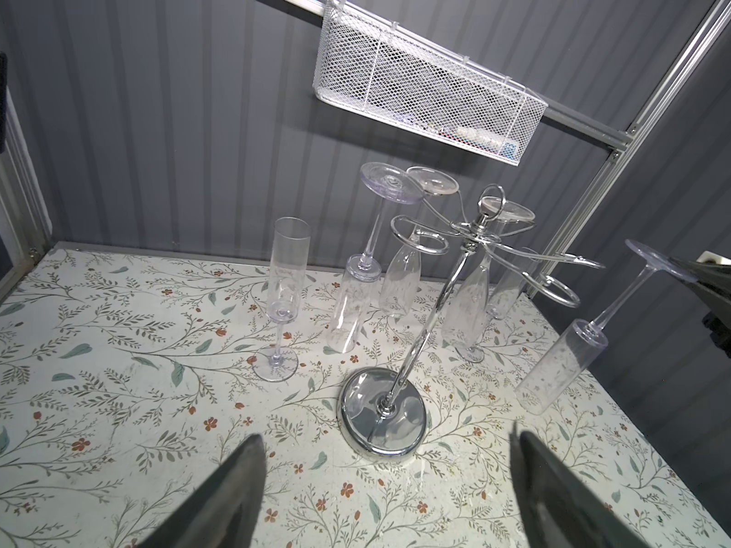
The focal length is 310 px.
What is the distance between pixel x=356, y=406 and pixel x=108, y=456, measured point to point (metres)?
0.297
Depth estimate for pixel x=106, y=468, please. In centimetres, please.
36.6
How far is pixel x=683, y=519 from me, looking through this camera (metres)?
0.484
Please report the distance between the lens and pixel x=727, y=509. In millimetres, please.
529
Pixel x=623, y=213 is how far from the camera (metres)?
0.742
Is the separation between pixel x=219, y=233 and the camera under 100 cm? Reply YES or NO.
YES
